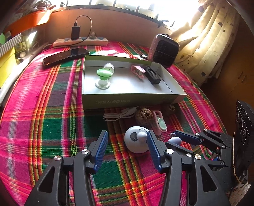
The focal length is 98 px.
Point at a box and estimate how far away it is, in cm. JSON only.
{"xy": [130, 99], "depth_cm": 16.6}
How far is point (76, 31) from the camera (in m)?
0.285
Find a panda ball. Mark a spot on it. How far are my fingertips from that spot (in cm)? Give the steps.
Where the fingertips would meet: at (127, 133), depth ≈ 13.1 cm
Panda ball: at (137, 142), depth ≈ 12.9 cm
Forward = object depth - fingertip depth = 12.9 - 13.1 = -0.2 cm
Right of the fingertips ≈ 1.4 cm
Down from the fingertips ≈ 1.3 cm
Total distance = sqrt(forward^2 + right^2 + down^2) = sqrt((-0.2)^2 + 1.4^2 + 1.3^2) = 1.9 cm
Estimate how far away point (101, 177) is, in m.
0.102
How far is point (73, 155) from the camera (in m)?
0.109
